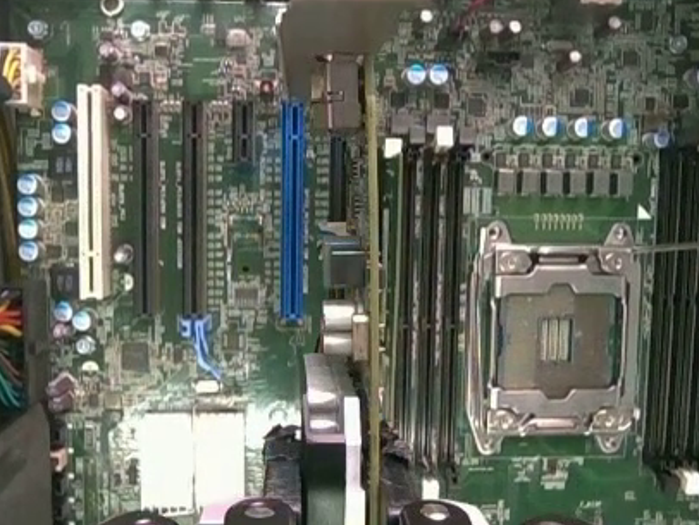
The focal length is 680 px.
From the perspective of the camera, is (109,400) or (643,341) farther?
(643,341)

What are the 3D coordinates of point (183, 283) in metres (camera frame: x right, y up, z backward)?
(-0.071, -0.009, -0.285)

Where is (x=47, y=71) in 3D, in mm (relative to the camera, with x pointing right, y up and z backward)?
(-125, 79, -269)

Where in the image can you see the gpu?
(338, 415)

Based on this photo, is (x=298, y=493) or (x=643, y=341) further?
(x=643, y=341)

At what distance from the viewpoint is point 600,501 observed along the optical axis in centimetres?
31.6

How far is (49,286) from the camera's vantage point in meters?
0.277

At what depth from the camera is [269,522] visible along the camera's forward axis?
104 millimetres

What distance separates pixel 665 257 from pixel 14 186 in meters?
0.279

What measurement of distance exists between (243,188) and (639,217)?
173 mm

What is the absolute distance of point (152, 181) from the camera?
279 mm

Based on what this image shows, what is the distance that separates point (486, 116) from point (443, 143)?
1.29 inches

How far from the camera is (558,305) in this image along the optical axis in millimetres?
302

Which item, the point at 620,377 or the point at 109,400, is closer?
the point at 109,400

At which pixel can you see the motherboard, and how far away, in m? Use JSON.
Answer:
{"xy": [216, 262], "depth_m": 0.286}

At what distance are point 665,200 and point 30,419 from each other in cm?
27.5

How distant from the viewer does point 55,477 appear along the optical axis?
0.284 m

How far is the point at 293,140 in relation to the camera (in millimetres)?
280

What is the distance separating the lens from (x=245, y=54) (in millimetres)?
279
